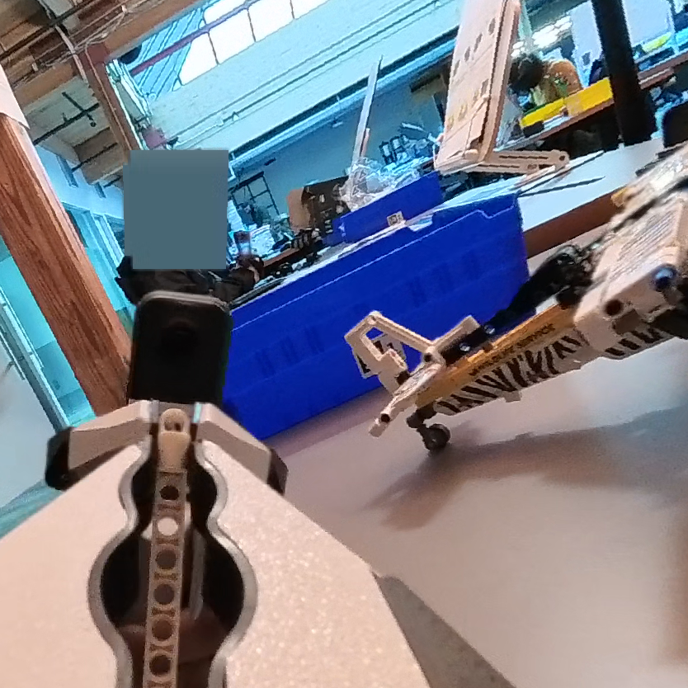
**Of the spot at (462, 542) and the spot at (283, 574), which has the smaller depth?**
the spot at (283, 574)

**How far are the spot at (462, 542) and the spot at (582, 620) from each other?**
82mm

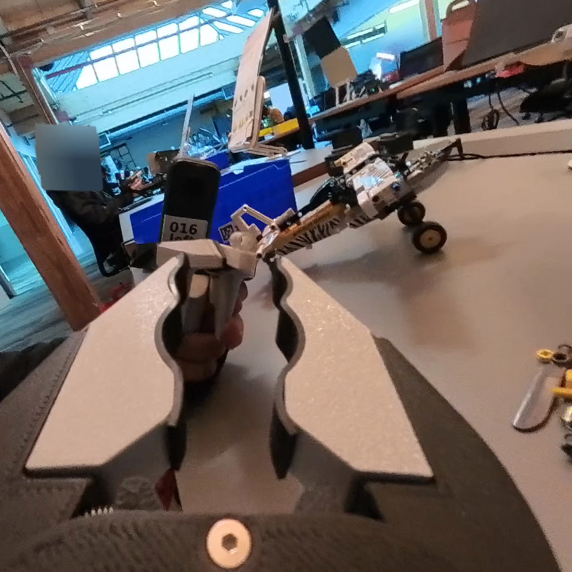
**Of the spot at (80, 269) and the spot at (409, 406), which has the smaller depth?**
the spot at (409, 406)

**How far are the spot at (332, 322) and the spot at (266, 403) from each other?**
172mm

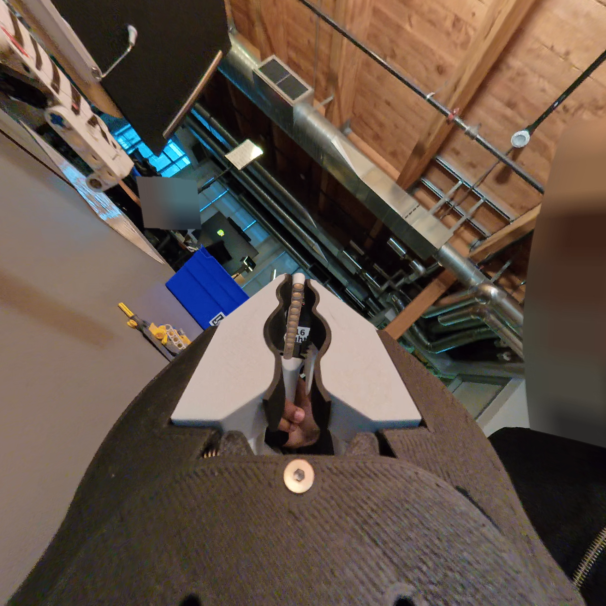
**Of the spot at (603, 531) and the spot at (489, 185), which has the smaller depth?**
the spot at (603, 531)

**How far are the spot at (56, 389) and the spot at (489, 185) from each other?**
3513mm

